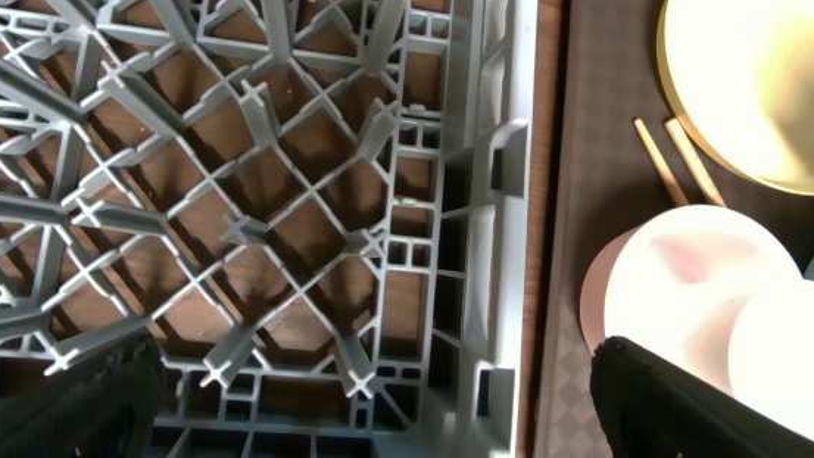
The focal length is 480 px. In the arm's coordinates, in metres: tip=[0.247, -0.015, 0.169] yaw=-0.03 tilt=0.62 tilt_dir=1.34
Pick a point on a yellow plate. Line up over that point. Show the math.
Yellow plate: at (749, 13)
Where the gripper would land: (326, 301)
Error right in the picture: about 0.281 m
Error up in the picture: about 0.190 m
Picture right, in the arm's axes = (cos(yaw), sin(yaw)) = (cos(-0.03), sin(-0.03)) = (1.000, -0.030)
Picture up, in the arm's axes = (-sin(yaw), cos(yaw)) = (0.030, 1.000)
Move = error right * picture right + error up * picture up = 0.281 * (1.000, -0.030) + 0.190 * (0.030, 1.000) = (0.287, 0.182) m
Goal = tip + move = (0.247, -0.015) + (0.287, 0.182) = (0.534, 0.167) m
Distance to move = sqrt(0.287^2 + 0.182^2) = 0.340 m
Lined up already (within 0.02 m)? 0.340 >= 0.02, so no
